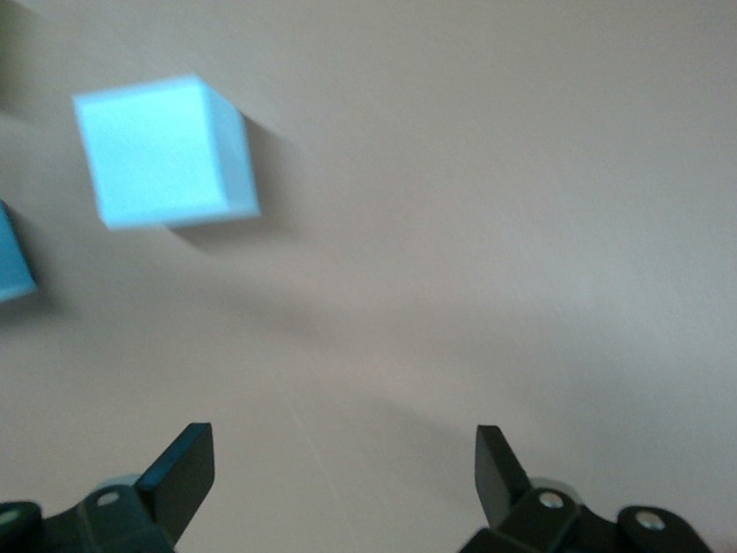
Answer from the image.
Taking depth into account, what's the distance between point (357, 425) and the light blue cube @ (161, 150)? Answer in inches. Approx. 7.6 in.
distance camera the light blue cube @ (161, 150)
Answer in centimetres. Approx. 20.6 cm.
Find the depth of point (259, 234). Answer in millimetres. Approx. 270 mm.
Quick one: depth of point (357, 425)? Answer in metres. Approx. 0.283 m.
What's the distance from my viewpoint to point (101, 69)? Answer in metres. Approx. 0.260 m.
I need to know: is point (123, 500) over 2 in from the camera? Yes.
